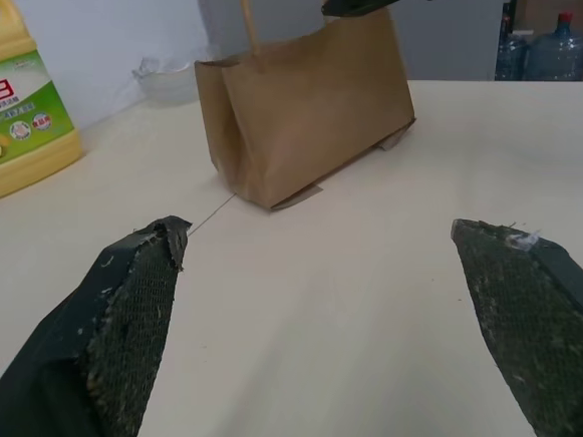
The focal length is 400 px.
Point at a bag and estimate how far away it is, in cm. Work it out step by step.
Pixel: (294, 108)
Endpoints: (261, 204), (332, 22)
Apparent size = √((332 - 261)² + (204 - 22)²) = 195 px
Physical size ≈ 17.8 cm
Distance = focal length · physical size / apparent size = 400 · 17.8 / 195 = 36.5 cm
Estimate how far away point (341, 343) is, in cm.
23.0
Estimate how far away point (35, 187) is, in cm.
50.2
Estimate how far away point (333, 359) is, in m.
0.22
